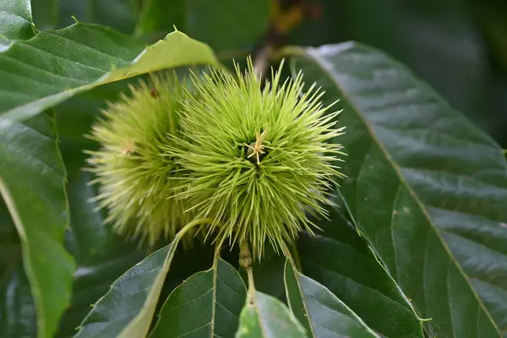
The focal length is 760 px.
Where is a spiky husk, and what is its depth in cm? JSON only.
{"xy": [256, 155], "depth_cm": 25.1}
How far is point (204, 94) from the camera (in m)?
0.26
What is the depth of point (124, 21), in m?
0.35
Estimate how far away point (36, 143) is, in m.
0.24
